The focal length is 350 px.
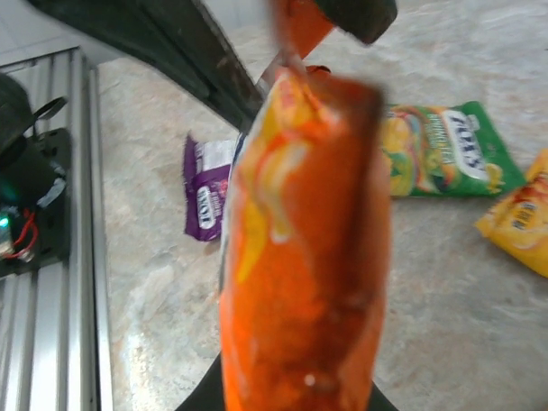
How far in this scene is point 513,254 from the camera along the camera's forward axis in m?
0.289

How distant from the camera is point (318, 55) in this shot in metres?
0.512

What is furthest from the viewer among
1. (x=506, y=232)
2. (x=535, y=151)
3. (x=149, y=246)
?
(x=535, y=151)

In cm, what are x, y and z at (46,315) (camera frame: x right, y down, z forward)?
(-20.2, 9.7, 31.2)

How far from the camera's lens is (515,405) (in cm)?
23.8

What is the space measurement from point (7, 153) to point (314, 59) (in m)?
0.390

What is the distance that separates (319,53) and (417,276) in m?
0.360

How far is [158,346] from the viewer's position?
0.286m

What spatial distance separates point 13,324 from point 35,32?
46.8cm

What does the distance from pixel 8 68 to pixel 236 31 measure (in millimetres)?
372

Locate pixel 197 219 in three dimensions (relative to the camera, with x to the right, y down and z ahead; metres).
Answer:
(-0.072, 0.013, 0.334)

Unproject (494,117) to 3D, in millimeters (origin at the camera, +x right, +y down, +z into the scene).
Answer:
(257, -102, 405)

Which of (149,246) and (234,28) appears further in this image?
(234,28)

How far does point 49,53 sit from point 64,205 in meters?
0.356

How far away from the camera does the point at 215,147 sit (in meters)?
0.379

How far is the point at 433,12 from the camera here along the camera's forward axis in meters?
0.558

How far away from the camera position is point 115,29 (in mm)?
90

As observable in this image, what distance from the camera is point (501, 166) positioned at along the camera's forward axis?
339 mm

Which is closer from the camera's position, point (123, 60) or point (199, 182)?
point (199, 182)

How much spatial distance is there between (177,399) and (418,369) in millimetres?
181

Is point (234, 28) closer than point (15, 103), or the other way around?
point (15, 103)

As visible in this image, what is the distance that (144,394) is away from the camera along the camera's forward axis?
26.5 centimetres

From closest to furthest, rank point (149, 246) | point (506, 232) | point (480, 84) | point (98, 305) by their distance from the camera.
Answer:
point (506, 232), point (98, 305), point (149, 246), point (480, 84)
